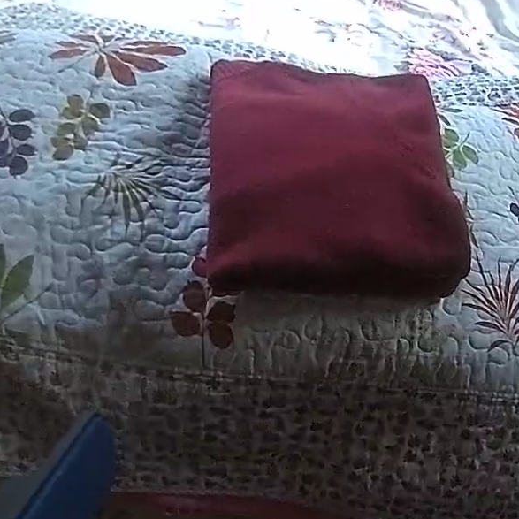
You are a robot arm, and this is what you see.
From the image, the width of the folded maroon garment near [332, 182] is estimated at nine inches.
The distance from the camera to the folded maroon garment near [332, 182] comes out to nineteen inches.
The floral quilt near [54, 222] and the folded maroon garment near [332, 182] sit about eleven inches from each other.
